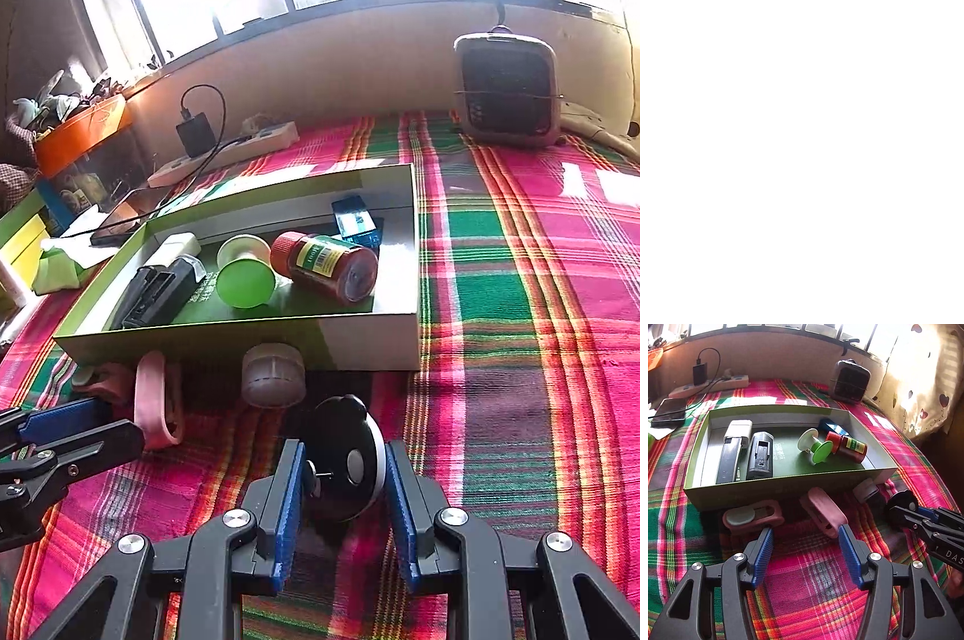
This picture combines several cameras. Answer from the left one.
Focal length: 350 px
how wide would u say the white cap at (274, 374) is Answer: approximately 2.7 cm
Please report the distance between the lens and the small heater at (509, 88). Answer: approximately 24.7 cm
If I'm looking through this camera, how far away is the white cap at (274, 374)? Answer: approximately 14.0 cm
Quick one: the green spool at (245, 274) or the green box at (205, 337), which is farther out from the camera? Answer: the green spool
